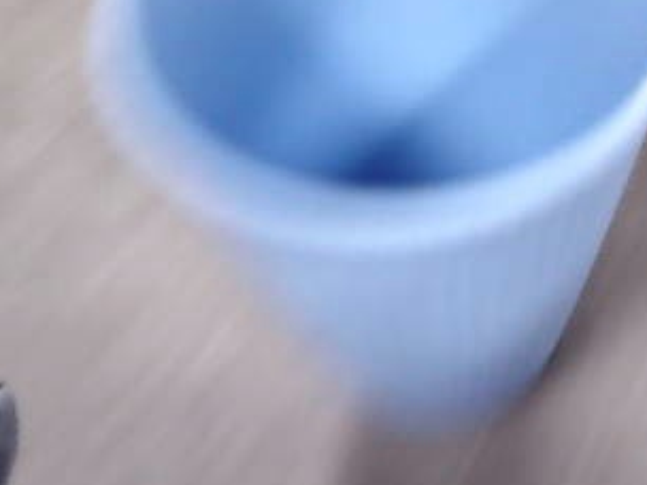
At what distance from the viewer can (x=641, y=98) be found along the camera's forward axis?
118 millimetres

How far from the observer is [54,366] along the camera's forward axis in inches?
9.19

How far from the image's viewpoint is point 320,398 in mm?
218

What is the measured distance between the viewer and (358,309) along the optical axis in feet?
0.501

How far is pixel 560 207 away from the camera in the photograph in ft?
0.405

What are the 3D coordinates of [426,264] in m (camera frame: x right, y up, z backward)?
(0.014, -0.003, -0.130)

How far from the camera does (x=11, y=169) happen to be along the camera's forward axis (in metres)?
0.267

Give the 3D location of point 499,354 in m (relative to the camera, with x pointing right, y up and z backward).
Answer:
(0.032, -0.020, -0.174)

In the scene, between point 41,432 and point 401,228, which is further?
point 41,432

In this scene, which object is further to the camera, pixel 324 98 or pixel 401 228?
pixel 324 98

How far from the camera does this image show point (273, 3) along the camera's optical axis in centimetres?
16.5

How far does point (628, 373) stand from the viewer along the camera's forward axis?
0.209 meters

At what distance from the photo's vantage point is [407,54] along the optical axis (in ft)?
0.605

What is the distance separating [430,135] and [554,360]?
0.060 meters

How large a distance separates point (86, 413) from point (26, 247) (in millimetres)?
52

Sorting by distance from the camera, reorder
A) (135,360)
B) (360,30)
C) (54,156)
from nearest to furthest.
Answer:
(360,30) → (135,360) → (54,156)

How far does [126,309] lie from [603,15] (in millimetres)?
139

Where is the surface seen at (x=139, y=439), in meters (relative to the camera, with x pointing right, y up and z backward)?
(-0.042, -0.045, -0.220)

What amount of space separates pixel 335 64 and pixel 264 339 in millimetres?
74

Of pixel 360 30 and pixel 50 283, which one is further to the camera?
pixel 50 283

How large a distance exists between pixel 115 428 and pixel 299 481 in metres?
0.045

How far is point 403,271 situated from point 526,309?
3.5cm

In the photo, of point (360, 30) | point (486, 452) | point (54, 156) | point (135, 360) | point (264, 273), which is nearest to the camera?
point (264, 273)
